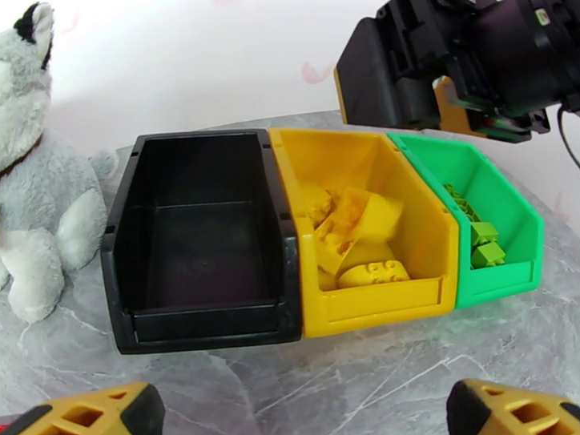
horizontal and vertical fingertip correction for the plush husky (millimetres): left by 192 / up by 17
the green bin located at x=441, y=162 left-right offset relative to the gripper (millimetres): right by 152
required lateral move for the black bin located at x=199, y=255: left
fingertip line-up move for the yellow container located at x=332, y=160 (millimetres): right by 24 / up by 3
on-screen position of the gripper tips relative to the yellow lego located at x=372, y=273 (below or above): below
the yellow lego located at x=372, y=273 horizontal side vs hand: right
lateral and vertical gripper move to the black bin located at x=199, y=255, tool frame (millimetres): left by 92 / down by 55
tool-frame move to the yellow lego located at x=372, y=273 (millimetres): right by 50 / down by 58 / forward by 158
